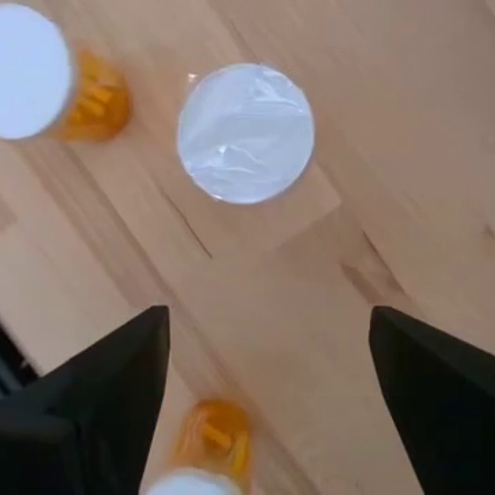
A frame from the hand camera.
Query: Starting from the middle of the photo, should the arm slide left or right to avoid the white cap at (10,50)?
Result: Right.
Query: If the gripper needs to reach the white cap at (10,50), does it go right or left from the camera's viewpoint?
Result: Left.
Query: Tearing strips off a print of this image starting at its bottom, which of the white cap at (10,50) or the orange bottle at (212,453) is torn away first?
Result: The orange bottle.
